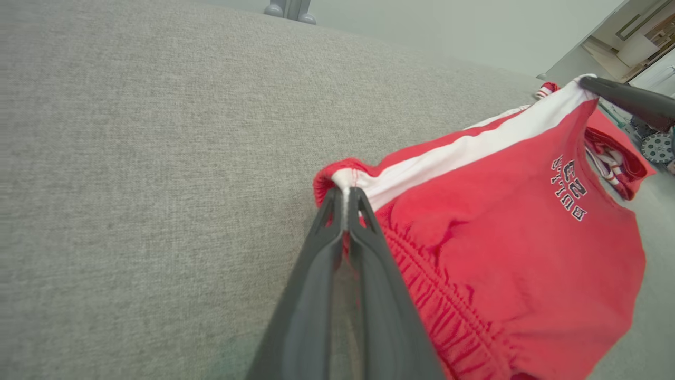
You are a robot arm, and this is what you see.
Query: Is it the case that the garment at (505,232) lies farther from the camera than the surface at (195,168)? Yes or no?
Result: yes
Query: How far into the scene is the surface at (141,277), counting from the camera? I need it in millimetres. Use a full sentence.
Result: The surface at (141,277) appears at a camera distance of 102 millimetres.
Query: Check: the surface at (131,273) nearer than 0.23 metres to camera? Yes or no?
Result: yes
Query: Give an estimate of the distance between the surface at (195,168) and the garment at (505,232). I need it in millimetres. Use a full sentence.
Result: The straight-line distance between the surface at (195,168) and the garment at (505,232) is 204 millimetres.
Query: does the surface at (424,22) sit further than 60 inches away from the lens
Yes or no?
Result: no
